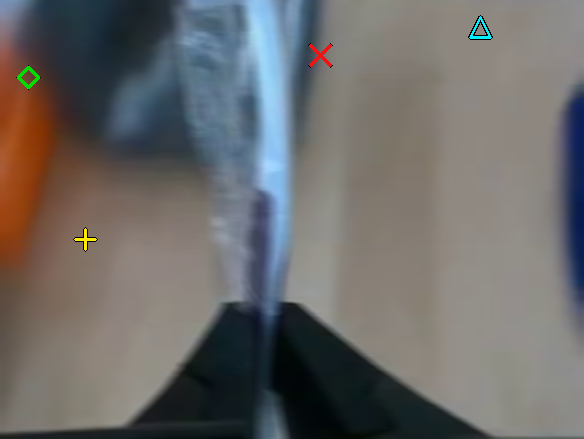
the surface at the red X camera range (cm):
32
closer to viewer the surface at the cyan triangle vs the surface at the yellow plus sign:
surface at the yellow plus sign
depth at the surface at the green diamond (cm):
25
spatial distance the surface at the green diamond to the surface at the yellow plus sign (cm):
8
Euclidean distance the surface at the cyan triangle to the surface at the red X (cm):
9
